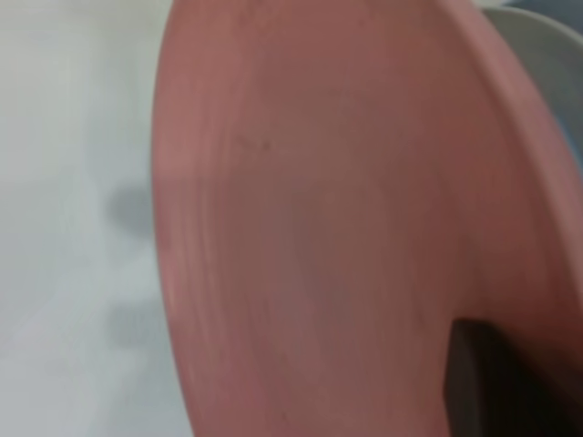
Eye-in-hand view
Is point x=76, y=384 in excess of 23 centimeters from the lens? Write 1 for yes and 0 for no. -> 1
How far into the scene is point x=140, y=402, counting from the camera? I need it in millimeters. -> 338 millimeters
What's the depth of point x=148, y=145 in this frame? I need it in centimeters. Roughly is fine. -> 34 centimeters
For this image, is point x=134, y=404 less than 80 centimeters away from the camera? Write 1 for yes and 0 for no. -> 1
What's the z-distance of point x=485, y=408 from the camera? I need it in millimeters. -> 89 millimeters
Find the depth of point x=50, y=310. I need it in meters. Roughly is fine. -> 0.32 meters
